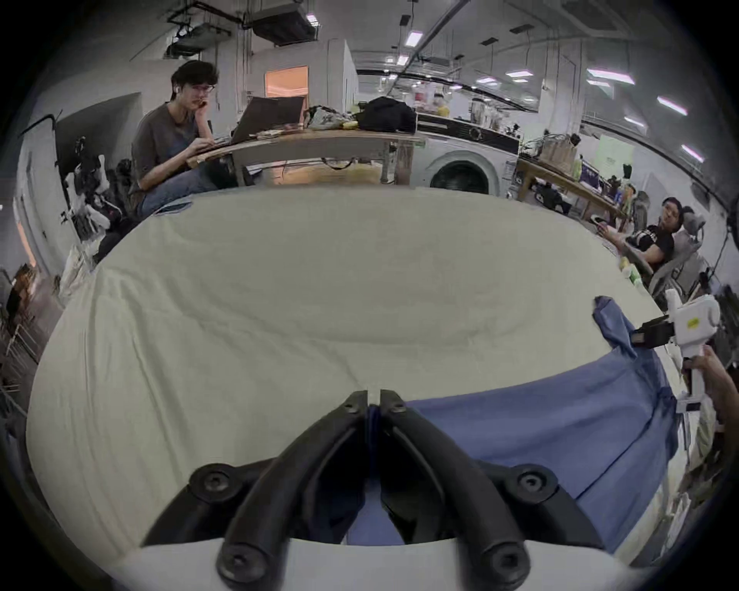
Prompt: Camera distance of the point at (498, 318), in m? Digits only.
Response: 0.259

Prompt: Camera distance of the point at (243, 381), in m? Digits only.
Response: 0.190

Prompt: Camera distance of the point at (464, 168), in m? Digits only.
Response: 0.988

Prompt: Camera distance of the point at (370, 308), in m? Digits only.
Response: 0.246

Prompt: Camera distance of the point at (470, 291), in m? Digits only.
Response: 0.281

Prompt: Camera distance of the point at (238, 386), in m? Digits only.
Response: 0.186

